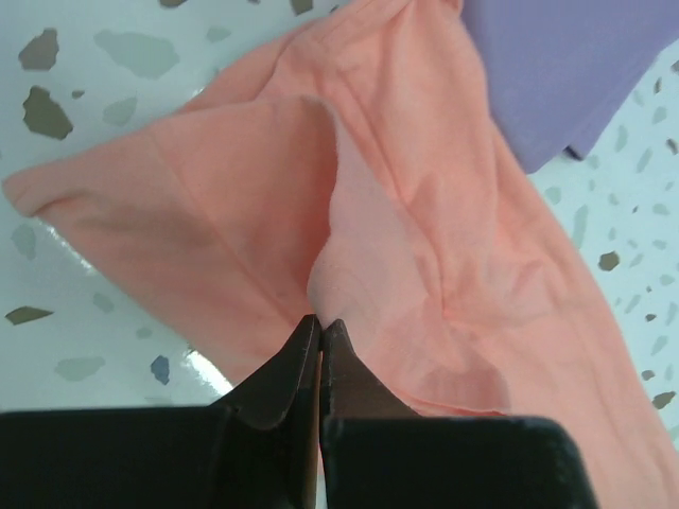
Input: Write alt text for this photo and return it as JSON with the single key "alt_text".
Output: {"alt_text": "Dark gripper jaws over rumpled salmon-pink fabric on a pale speckled surface, with a purple item at the upper right."}
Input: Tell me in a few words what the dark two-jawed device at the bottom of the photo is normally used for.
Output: Grasping and holding objects
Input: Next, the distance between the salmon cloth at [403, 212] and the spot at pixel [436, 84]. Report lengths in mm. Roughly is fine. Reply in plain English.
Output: 67 mm
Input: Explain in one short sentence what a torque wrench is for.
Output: A torque wrench tightens a fastener to a specific torque.
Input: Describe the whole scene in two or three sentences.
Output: A crumpled, salmon-pink piece of fabric lies on a pale speckled surface, with a purple item partly in view at the top right. The dark jaws of a gripper reach in from the bottom edge, with their tips over the pink fabric.
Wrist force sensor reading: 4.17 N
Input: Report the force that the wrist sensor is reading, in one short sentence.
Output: The wrist force sensor reads 4.17 N.
